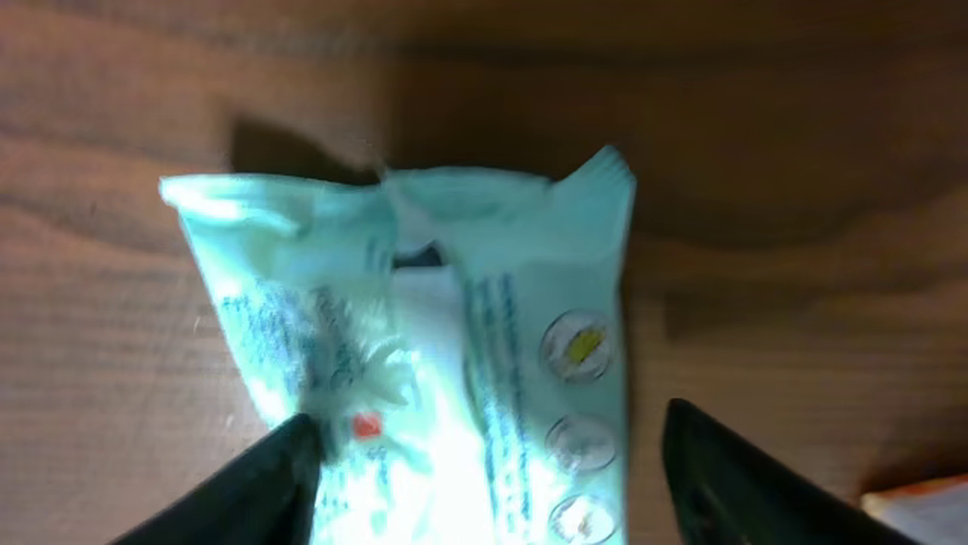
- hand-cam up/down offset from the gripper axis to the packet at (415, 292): Up by 32 mm.
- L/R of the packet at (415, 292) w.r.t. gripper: Left.
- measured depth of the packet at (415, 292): 85 mm.
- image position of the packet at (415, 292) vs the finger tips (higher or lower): Higher.
